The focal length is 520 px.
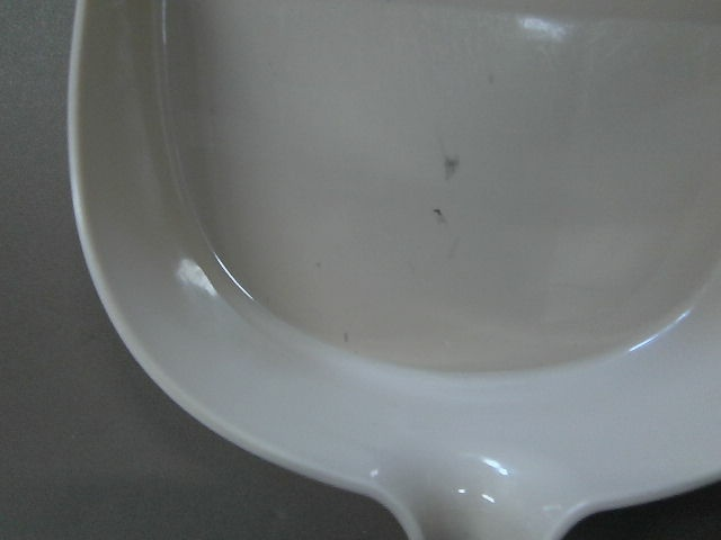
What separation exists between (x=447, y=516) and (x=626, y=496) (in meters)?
0.042

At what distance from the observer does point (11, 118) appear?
0.181 meters

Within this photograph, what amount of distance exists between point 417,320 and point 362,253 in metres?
0.029

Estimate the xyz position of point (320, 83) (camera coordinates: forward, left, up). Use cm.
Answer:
(17.4, 1.3, 6.3)

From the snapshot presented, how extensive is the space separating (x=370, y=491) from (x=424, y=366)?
0.060 meters

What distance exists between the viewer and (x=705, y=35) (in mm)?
170

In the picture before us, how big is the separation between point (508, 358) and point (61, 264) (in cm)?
15.7

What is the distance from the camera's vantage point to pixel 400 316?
6.95 inches

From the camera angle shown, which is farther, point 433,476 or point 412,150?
point 412,150

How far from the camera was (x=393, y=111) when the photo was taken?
174 mm

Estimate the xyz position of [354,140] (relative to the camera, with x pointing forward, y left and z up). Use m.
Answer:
(0.175, 0.002, 0.044)

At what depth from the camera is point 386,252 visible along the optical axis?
0.176 meters

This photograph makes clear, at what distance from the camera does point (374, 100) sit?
0.572 ft

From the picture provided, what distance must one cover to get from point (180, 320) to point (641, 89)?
166 mm

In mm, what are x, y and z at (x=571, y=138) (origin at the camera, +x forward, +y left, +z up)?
(173, -70, 44)

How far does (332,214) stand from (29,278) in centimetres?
10.9

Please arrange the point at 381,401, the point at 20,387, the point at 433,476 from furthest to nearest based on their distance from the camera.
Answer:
the point at 20,387
the point at 381,401
the point at 433,476

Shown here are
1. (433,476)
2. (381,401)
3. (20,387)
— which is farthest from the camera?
(20,387)

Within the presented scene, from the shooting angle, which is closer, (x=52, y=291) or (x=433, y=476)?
(x=433, y=476)

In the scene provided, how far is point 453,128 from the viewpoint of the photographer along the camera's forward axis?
0.571ft

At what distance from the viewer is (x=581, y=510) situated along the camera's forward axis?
120 mm

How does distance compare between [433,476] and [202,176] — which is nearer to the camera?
[433,476]

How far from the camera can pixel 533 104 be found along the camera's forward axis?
0.568 ft
